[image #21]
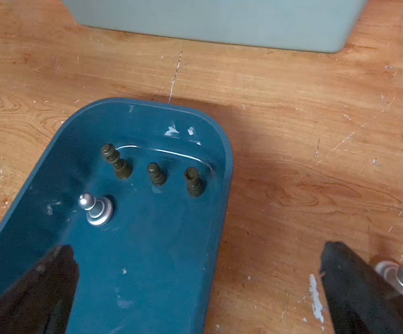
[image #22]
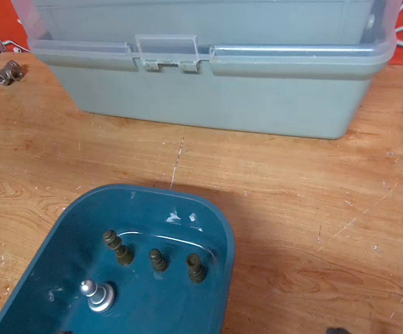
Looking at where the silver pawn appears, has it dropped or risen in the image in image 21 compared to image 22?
Risen.
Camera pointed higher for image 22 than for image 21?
Yes.
